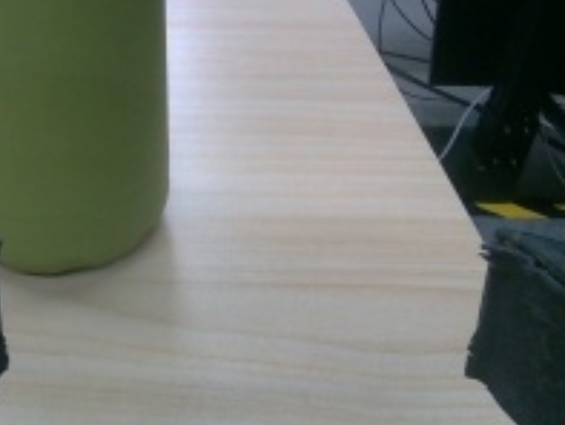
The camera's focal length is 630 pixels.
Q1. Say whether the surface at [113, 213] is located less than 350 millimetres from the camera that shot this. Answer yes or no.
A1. yes

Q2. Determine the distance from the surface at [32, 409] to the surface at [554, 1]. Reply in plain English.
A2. Straight line: 1320 millimetres.

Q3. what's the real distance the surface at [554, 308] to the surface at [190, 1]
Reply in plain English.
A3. approx 344 millimetres

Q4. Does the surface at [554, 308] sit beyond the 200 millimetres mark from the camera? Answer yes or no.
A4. no

